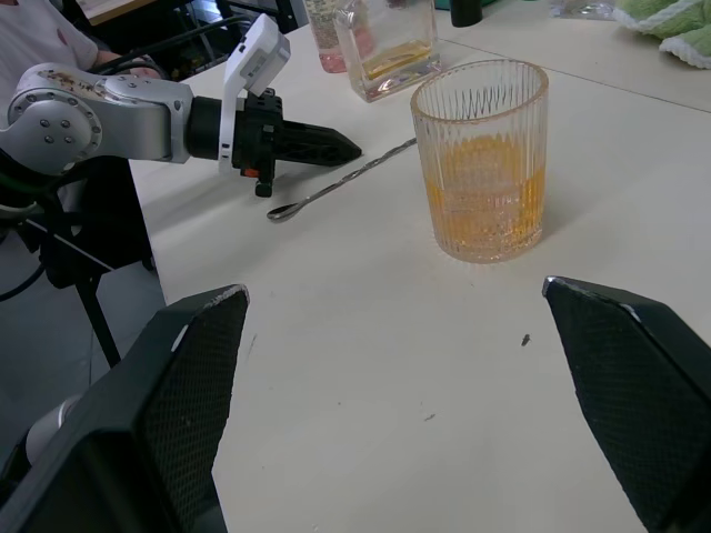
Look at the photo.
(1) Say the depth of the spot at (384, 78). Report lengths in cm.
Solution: approximately 44.0 cm
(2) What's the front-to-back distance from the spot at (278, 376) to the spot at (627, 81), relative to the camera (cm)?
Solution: approximately 12.2 cm
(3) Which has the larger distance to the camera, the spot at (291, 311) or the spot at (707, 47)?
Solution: the spot at (707, 47)
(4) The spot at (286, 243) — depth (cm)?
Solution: approximately 31.3 cm
